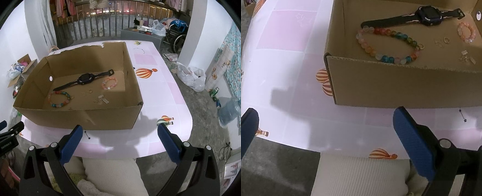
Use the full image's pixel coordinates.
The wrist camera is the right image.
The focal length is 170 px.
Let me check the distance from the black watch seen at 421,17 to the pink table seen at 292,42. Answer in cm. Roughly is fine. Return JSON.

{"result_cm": 23}

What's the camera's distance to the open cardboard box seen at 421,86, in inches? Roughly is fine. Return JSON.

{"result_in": 6}

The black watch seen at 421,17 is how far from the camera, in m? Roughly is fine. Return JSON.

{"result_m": 0.27}

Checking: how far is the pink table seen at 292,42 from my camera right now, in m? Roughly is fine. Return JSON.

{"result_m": 0.25}

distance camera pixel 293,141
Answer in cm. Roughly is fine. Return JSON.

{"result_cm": 20}

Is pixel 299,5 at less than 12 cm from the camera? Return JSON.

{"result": false}

